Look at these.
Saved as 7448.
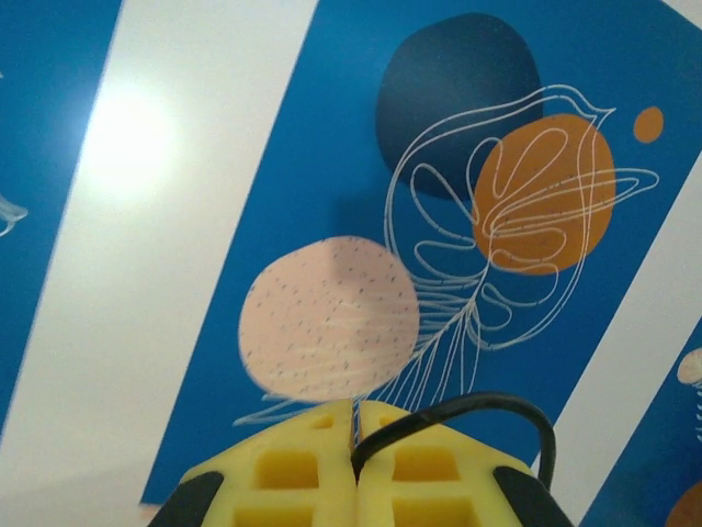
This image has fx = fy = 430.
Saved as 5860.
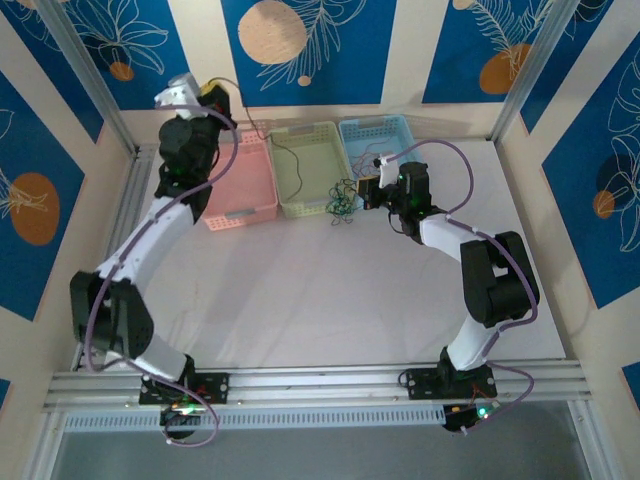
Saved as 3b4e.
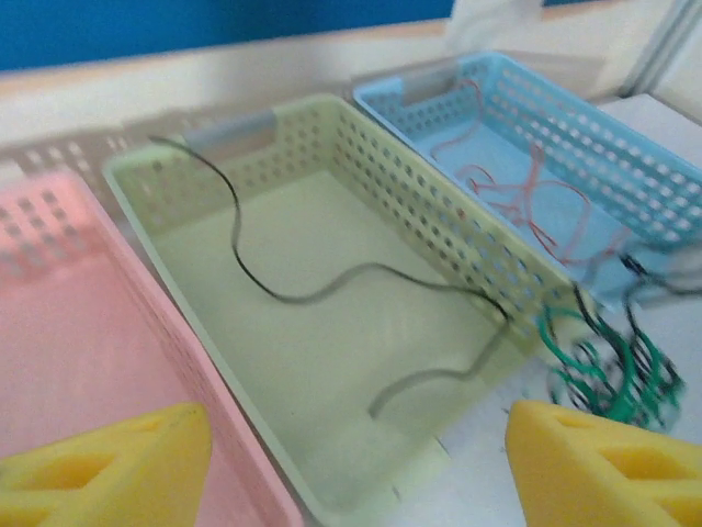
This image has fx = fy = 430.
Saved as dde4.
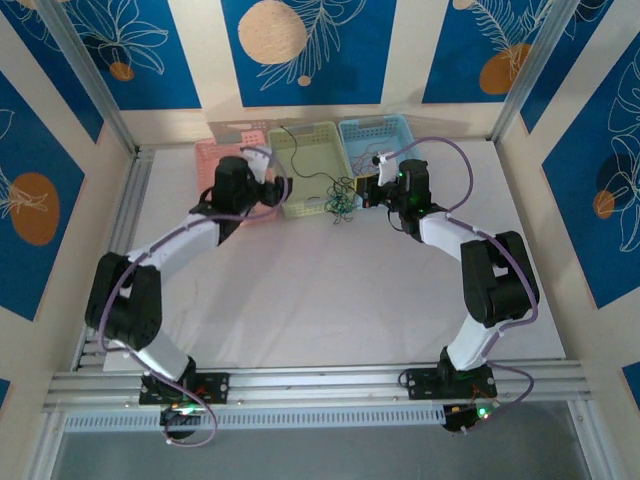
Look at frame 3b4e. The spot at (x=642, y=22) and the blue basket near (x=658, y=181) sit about 32.3 centimetres from each other.
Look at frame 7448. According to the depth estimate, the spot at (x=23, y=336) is 34.0 centimetres from the camera.
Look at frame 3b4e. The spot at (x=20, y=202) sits 28.7 centimetres from the camera.
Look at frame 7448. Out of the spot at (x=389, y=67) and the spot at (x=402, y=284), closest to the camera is the spot at (x=389, y=67).
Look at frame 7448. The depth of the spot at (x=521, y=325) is 45.5 centimetres.
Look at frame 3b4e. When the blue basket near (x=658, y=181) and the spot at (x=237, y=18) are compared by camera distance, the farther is the blue basket near (x=658, y=181).
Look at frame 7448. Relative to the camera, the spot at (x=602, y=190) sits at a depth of 43.4 centimetres.
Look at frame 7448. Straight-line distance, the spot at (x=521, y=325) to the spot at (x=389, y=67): 28.9 centimetres.
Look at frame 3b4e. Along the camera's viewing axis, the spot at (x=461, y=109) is 50.2 centimetres out.
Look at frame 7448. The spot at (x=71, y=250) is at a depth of 33.1 centimetres.
